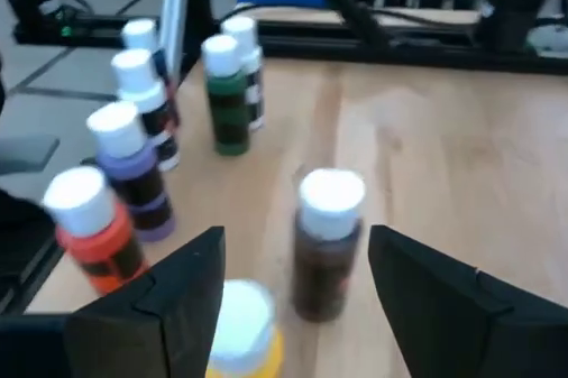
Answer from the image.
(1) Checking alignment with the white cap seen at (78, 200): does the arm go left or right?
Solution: left
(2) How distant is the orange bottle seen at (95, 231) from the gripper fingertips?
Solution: about 10.6 cm
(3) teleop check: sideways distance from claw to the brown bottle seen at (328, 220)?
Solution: right by 1.8 cm
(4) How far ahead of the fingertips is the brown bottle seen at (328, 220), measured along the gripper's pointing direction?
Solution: about 4.1 cm
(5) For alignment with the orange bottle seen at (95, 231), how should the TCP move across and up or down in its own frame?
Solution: left by 8.8 cm, then down by 2.7 cm
